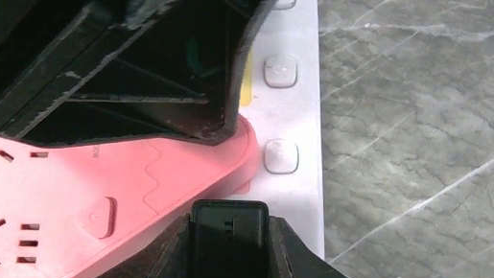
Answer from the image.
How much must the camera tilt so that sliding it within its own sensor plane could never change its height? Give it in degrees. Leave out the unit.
17
